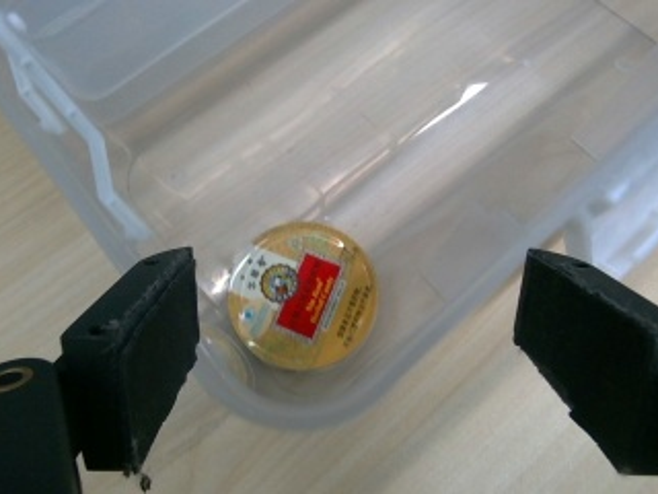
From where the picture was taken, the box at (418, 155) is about 25.5 centimeters away.
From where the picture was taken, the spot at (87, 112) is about 26.3 centimeters away.
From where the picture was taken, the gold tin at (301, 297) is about 20.5 centimeters away.
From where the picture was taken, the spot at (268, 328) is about 20.1 centimeters away.
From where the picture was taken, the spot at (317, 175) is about 25.1 centimeters away.
